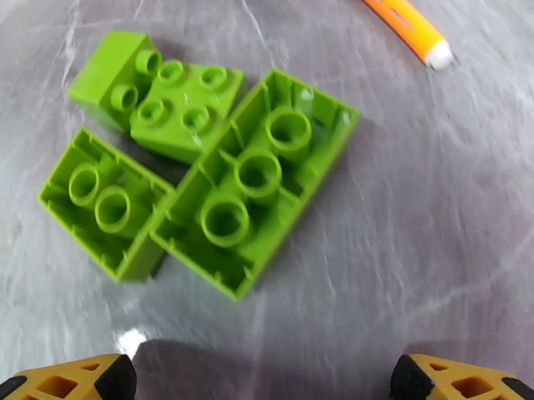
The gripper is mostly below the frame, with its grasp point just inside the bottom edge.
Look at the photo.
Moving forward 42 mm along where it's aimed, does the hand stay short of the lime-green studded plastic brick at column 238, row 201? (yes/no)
no

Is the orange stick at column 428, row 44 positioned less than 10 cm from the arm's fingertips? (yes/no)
no

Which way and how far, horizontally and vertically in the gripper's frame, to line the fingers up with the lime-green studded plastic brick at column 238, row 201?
left: 8 mm / up: 48 mm

